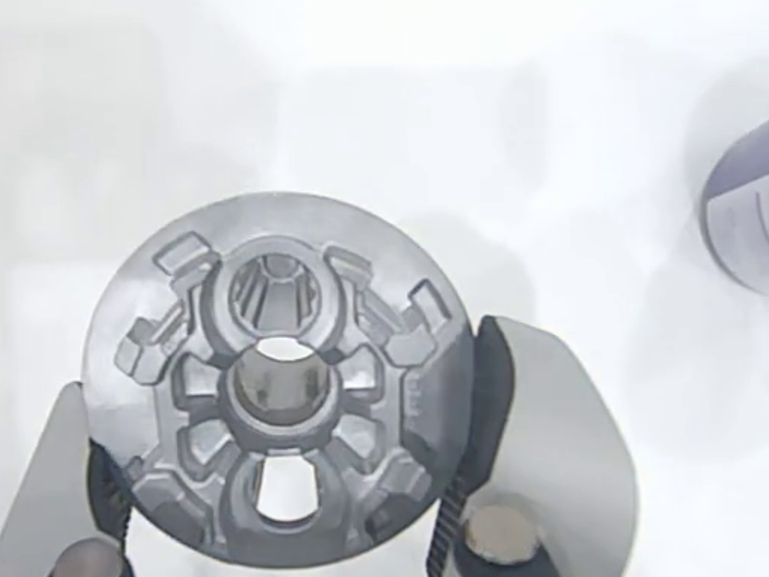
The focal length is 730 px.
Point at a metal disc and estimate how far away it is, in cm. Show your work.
Position in the image: (277, 361)
Opposite edges: (85, 367), (469, 392)
Size in pixels = √((469 − 85)² + (392 − 367)²) = 385 px
Actual size ≈ 5.7 cm
Depth = focal length × actual size / size in pixels = 730 × 5.7 / 385 = 10.8 cm
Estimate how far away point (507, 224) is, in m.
0.198
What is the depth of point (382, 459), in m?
0.108
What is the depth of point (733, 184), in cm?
16.4
